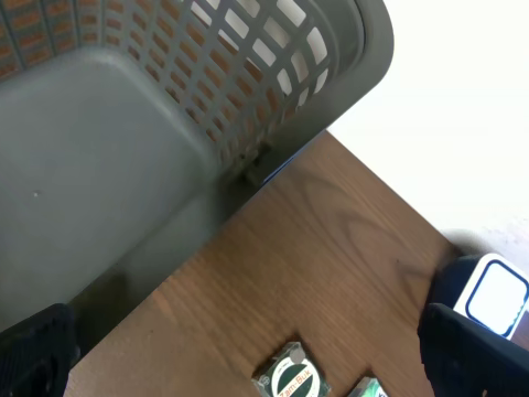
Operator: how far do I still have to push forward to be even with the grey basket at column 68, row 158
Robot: 276 mm
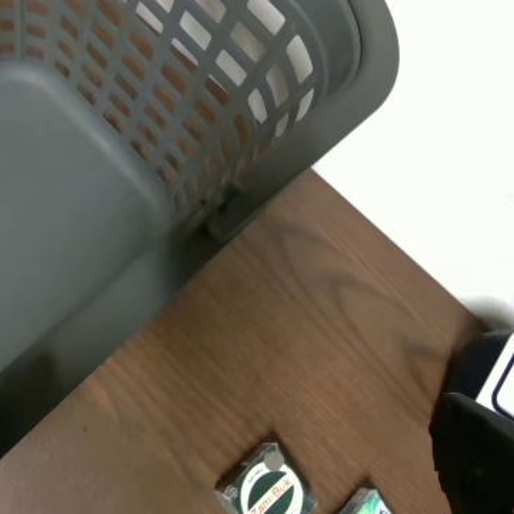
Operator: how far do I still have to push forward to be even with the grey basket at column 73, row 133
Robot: 351 mm
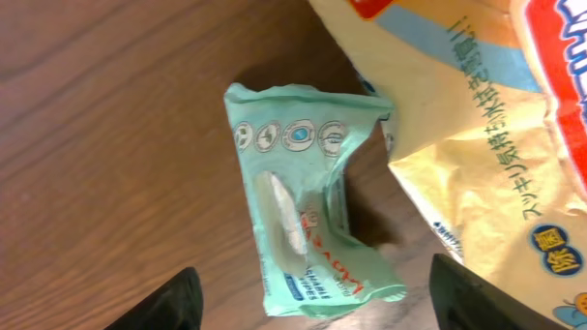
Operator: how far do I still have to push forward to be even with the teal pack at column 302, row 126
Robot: 49 mm
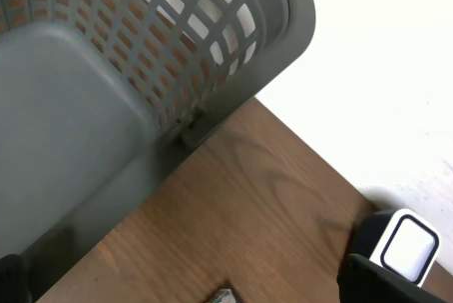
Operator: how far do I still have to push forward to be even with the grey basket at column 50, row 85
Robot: 320 mm
